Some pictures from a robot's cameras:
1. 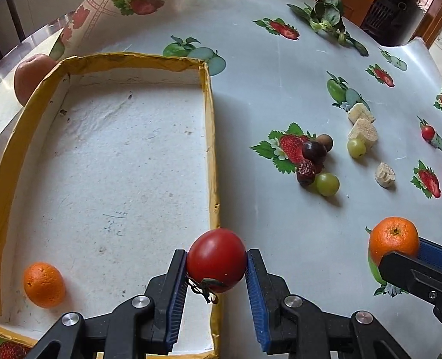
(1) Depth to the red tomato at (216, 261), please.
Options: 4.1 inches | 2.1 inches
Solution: 4.1 inches
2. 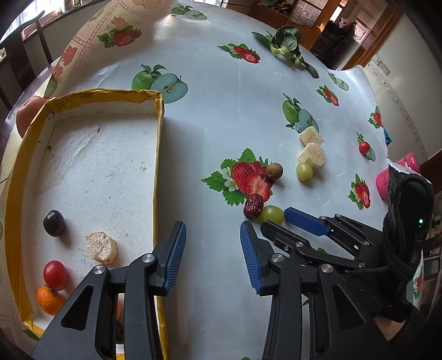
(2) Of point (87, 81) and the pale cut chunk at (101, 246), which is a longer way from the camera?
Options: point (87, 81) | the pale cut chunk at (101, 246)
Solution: point (87, 81)
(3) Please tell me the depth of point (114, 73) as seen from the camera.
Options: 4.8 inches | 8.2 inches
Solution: 8.2 inches
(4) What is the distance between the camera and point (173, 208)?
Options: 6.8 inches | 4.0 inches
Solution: 6.8 inches
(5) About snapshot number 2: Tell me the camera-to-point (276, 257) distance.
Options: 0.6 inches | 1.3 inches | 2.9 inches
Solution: 2.9 inches
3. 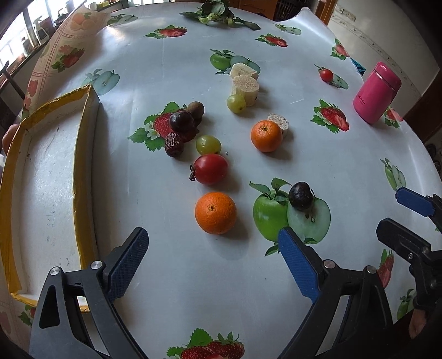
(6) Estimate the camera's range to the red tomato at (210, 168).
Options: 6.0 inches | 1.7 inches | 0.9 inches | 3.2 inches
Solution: 6.0 inches
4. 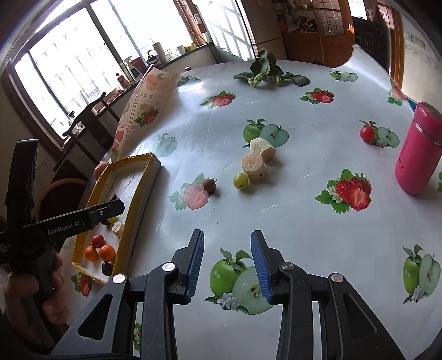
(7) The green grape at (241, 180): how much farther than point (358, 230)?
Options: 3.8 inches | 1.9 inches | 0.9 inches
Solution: 3.8 inches
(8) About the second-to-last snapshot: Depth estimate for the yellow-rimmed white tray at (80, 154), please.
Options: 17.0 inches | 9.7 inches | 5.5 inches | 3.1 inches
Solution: 5.5 inches
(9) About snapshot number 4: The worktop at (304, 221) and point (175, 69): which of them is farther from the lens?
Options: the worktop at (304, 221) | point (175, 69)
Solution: point (175, 69)
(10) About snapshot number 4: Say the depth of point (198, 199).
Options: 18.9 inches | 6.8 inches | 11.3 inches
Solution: 11.3 inches
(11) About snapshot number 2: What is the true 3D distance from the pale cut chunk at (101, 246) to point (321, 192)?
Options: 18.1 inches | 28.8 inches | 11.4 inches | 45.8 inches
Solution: 11.4 inches
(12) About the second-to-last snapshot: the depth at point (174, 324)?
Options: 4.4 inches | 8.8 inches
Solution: 4.4 inches
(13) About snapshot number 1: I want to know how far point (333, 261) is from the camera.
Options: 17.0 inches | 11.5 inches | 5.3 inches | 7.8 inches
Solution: 7.8 inches
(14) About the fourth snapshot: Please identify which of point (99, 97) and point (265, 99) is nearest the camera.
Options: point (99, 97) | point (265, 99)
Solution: point (265, 99)
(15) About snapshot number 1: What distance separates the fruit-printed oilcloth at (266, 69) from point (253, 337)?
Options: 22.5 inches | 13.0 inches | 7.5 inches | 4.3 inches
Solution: 13.0 inches
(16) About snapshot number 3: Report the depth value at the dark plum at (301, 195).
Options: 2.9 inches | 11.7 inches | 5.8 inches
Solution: 5.8 inches
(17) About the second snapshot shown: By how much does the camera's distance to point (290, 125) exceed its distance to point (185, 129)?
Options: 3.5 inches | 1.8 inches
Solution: 1.8 inches
